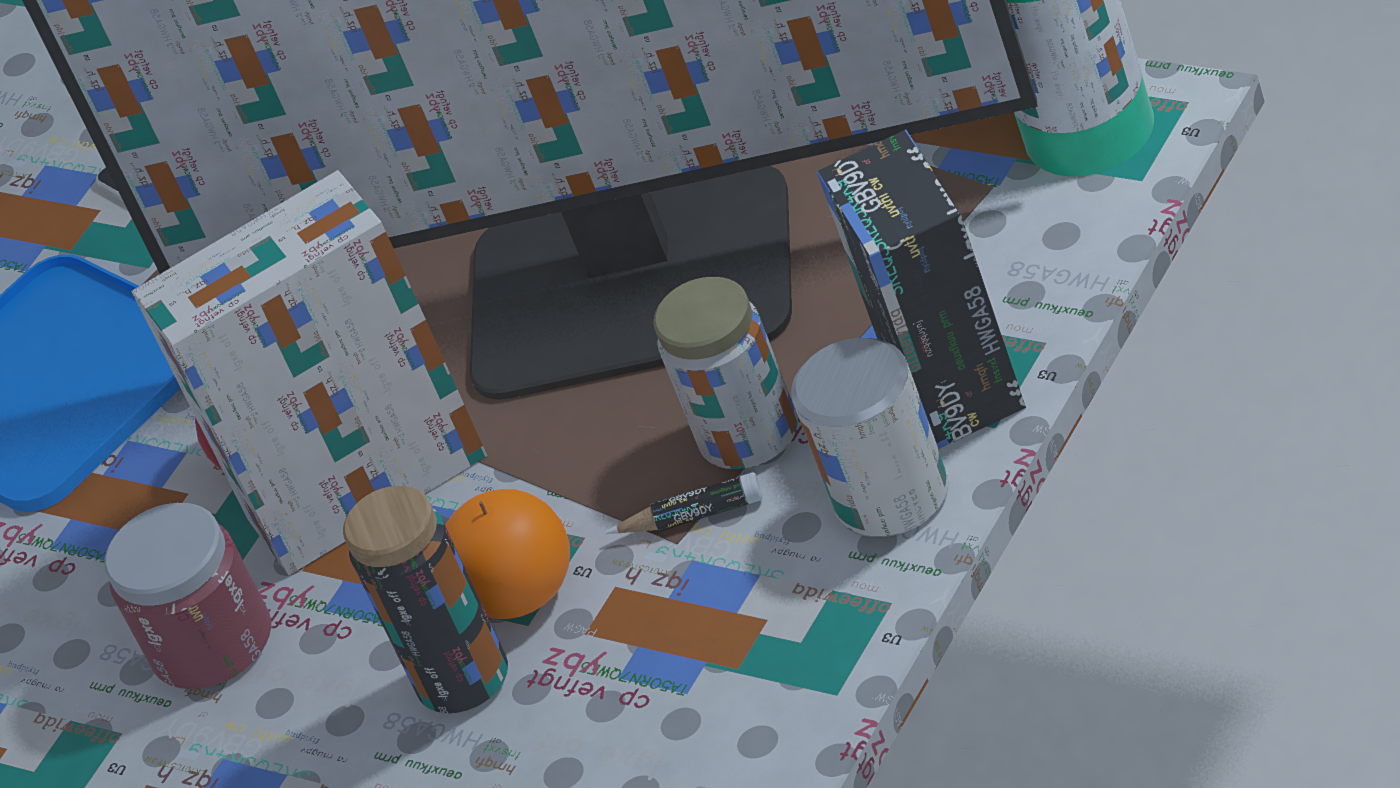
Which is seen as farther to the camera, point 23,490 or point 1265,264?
point 1265,264

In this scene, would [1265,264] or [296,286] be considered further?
[1265,264]

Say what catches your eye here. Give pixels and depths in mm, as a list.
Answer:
- marker (693, 505): 3035 mm
- box (310, 367): 3032 mm

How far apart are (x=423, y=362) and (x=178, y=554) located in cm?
20.1

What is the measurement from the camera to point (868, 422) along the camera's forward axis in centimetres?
291.8

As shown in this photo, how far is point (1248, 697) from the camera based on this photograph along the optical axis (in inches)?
144.21

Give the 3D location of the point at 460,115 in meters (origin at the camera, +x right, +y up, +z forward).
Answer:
(-0.155, 0.180, 3.106)

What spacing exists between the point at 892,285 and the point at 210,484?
0.532 metres

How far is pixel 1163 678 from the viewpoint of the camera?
3.700 metres

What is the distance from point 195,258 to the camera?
302.2 centimetres

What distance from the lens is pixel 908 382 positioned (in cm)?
293.3

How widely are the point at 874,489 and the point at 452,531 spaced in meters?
0.267

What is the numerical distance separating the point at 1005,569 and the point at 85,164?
829mm

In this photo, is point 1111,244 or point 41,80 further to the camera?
point 41,80

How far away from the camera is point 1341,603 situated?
12.147ft

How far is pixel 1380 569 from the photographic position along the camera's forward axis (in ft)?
12.190

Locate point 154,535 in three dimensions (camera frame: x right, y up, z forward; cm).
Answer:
(-34.4, -8.9, 303.7)

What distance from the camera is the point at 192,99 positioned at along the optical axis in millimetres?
3094
